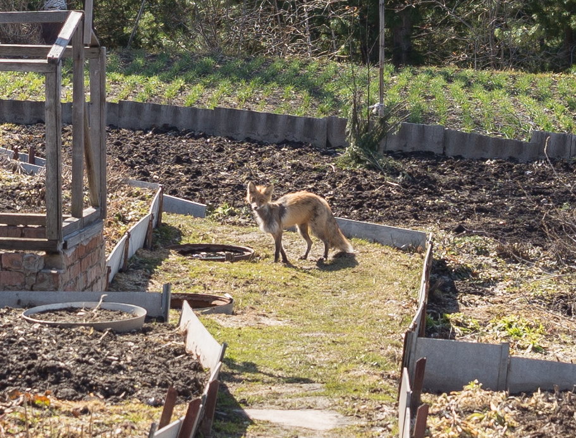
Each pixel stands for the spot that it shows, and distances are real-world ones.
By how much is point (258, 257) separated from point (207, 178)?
24.6ft

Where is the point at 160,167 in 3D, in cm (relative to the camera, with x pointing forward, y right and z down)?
(3147, -228, -93)

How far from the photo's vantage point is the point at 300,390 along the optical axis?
12.6 meters

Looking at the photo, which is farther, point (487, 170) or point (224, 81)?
point (224, 81)

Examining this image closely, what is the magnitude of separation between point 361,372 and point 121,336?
6.70 feet

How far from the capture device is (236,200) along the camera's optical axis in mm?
28000

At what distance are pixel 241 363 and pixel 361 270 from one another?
8153 mm

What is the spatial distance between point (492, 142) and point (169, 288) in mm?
19926

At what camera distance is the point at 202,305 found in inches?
695

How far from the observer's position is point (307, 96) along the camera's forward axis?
41094mm

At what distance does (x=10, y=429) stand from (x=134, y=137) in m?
27.4

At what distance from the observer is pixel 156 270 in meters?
20.6

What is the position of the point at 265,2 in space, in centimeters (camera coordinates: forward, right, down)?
(5784, -73, -712)

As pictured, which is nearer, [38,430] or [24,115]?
[38,430]

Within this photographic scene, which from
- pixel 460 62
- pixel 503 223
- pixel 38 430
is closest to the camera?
pixel 38 430

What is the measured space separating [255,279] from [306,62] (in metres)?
29.1

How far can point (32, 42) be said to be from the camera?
4950cm

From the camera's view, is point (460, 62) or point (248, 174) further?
point (460, 62)

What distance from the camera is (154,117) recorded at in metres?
38.5

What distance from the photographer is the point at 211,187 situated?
29359 mm

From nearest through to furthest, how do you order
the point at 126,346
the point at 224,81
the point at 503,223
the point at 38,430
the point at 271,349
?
the point at 38,430 < the point at 126,346 < the point at 271,349 < the point at 503,223 < the point at 224,81

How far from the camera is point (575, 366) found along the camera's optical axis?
12.3 metres

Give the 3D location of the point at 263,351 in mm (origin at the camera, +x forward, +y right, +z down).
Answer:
(14547, -204, 1099)
